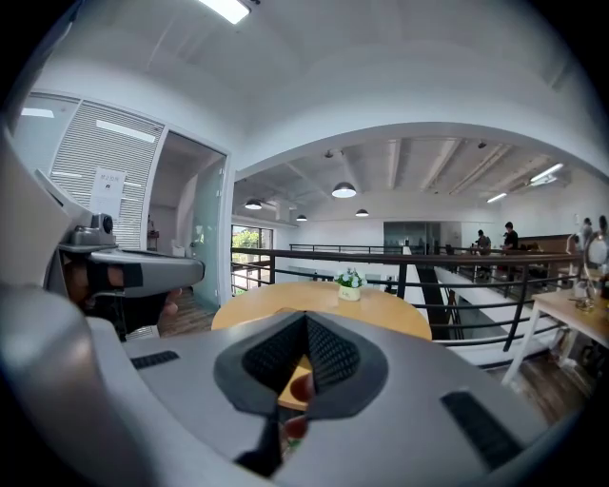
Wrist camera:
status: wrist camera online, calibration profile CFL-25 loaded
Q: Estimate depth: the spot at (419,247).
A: 4.45 m
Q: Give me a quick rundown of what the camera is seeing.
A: It's a fisheye view of an upper floor in a bright, white-walled building, with grey and black gripper parts filling the foreground. Past the gripper there's a rounded wooden table with a small potted plant, and a dark railing around an open drop. Two people are in the background on the right, and a glass-walled room with blinds is on the left.
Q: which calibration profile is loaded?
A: Calibration profile CFL-25 is loaded.
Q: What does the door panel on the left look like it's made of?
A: It looks like it's made of glass.
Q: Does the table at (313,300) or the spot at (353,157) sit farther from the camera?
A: the spot at (353,157)
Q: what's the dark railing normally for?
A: Stopping people falling over the edge
